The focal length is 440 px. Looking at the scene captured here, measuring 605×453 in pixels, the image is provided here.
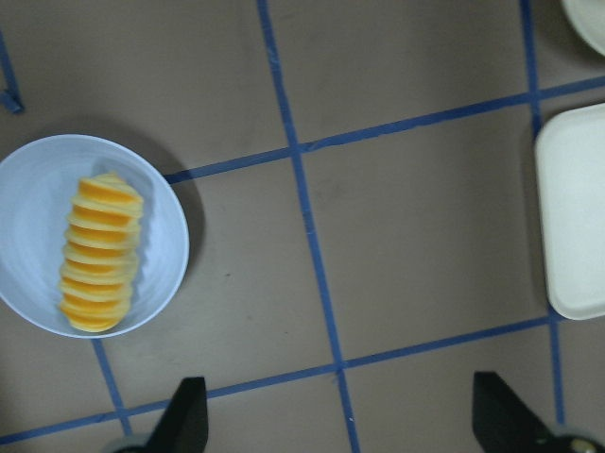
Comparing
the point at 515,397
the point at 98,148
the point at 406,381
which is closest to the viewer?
the point at 515,397

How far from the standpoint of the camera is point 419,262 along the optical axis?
0.459 meters

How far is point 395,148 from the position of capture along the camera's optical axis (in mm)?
433

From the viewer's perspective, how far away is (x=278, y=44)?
40.8cm

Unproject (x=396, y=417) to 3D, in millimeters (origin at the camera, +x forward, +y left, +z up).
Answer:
(498, -101, -222)

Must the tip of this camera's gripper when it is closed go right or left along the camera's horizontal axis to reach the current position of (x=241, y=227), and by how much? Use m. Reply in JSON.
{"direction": "left", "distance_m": 0.079}

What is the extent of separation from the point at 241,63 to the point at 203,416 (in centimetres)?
34.4

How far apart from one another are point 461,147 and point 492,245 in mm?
109

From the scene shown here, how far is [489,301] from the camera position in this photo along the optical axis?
1.547 feet

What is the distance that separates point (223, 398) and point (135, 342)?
0.375ft

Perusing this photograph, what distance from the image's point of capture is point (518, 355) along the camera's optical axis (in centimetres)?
48.7

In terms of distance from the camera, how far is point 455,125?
43.0 cm

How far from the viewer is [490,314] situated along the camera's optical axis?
1.558ft

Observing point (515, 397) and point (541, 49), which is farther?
point (541, 49)

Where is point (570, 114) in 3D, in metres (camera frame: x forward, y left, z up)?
(0.429, -0.258, 0.108)

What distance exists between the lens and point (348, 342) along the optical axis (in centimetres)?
47.5

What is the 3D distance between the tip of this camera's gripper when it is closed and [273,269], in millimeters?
299

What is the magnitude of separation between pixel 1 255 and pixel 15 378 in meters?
0.144

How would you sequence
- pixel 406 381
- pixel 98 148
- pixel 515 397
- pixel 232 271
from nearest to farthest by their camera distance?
pixel 515 397
pixel 98 148
pixel 232 271
pixel 406 381

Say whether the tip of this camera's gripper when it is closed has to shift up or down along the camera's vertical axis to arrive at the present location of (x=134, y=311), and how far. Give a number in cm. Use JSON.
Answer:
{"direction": "down", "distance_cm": 3.1}

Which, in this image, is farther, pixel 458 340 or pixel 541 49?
pixel 458 340

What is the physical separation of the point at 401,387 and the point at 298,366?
11.9 cm

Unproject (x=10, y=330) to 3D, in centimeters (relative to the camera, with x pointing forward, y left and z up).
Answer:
(46.1, 31.6, -11.4)

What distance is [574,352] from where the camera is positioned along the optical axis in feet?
1.604

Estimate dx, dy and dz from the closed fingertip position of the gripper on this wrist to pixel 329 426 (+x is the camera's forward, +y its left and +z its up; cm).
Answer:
(33.7, -1.3, -17.1)

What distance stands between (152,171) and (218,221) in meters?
0.079
